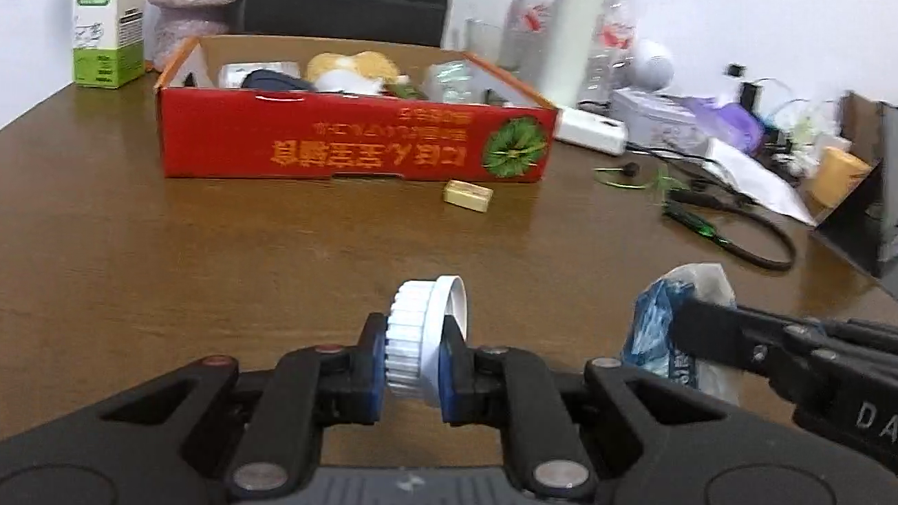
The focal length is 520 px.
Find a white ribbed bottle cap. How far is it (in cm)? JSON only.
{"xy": [422, 338], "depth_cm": 12.7}
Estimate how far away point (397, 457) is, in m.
0.188
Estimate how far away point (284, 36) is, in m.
0.599
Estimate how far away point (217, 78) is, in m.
0.535
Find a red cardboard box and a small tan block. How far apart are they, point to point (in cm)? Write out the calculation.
Red cardboard box: at (349, 153), depth ≈ 38.8 cm
Small tan block: at (468, 195), depth ≈ 38.8 cm
Gap in the image plane ≈ 9.5 cm
Depth gap = 38.8 − 38.8 = 0.0 cm
Total distance = √(gap in the image plane² + depth gap²) = √(9.5² + 0.0²) = 9.5 cm
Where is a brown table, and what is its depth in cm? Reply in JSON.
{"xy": [74, 276], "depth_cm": 24.3}
